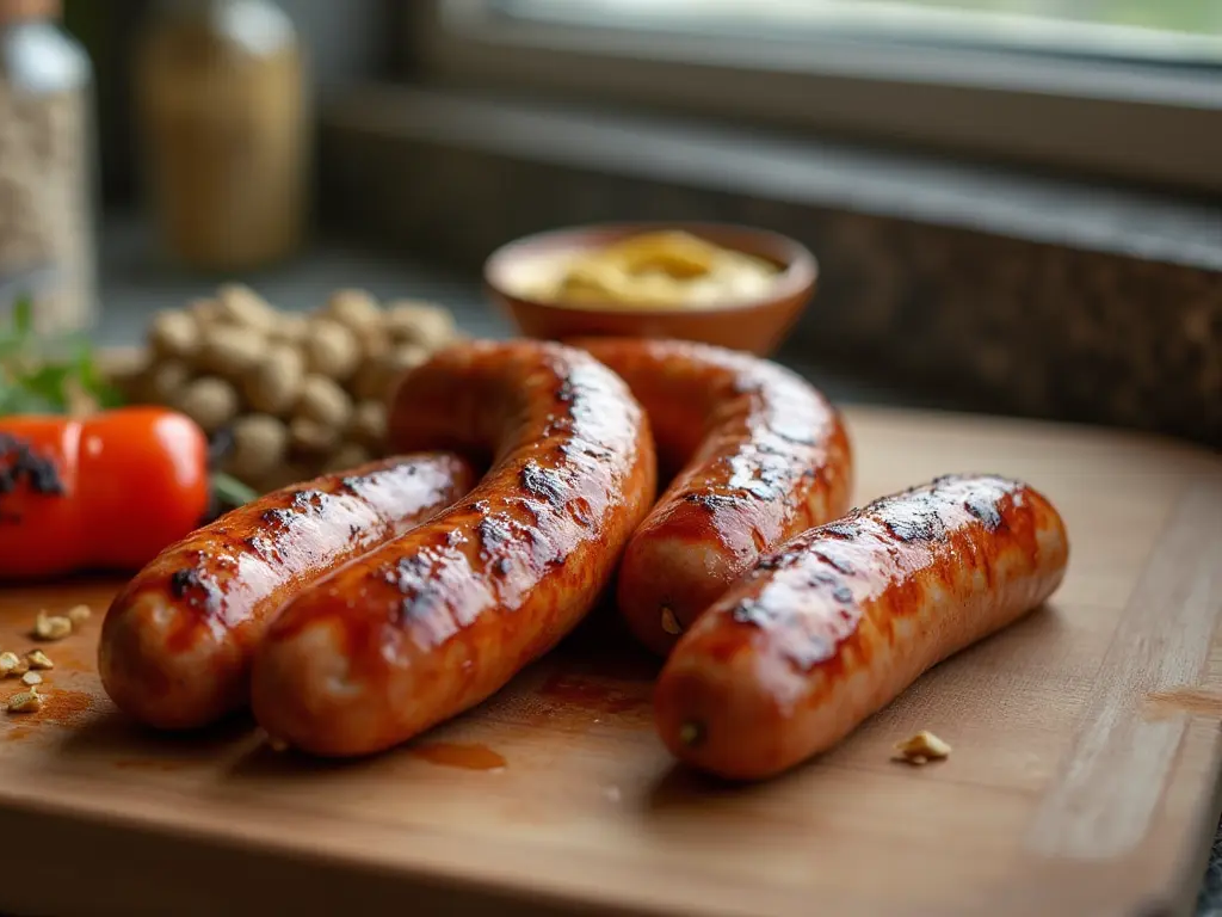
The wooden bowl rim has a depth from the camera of 0.70 metres.
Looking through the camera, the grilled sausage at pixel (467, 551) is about 0.50 metres away.
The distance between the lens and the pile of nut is 0.63 metres.
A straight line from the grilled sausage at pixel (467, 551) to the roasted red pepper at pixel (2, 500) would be 0.13 metres long.
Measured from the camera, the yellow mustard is 0.67 metres away.
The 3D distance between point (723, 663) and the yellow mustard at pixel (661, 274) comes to 0.22 metres.
